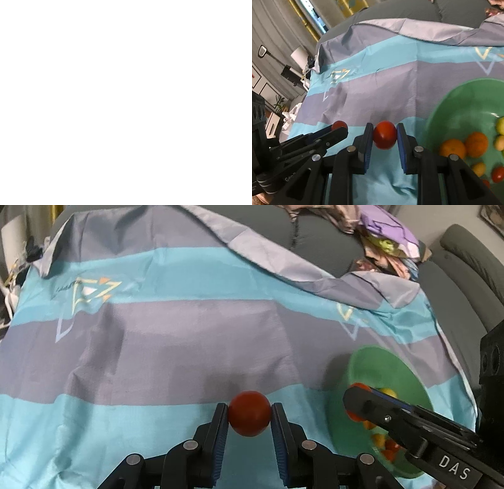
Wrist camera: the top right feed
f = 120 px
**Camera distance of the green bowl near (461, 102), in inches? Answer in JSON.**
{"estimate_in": 6.2}

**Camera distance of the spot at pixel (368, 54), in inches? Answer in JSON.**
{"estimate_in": 20.1}

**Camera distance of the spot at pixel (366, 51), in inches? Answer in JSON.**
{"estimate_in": 20.6}

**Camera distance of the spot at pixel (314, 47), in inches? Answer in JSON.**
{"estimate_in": 42.1}

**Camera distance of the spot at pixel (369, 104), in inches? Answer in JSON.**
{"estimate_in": 12.6}

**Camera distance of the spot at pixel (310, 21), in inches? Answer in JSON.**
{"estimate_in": 30.4}

